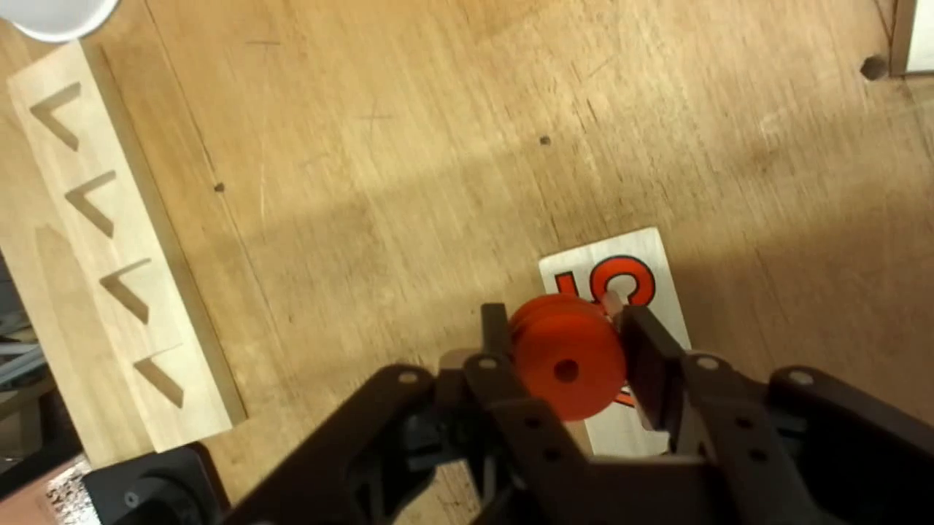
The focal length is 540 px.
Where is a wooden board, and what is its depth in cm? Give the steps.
Location: (137, 290)
Opposite edges: (32, 65), (183, 442)
Apparent span = sqrt((183 - 32)^2 + (442 - 65)^2) = 406 px
Actual span ≈ 21.4 cm
Depth = focal length * actual span / apparent span = 540 * 21.4 / 406 = 28.5 cm
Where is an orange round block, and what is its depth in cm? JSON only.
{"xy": [569, 358], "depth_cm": 15.9}
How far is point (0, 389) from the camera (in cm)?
124.9
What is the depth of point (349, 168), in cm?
26.5
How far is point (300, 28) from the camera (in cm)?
26.2
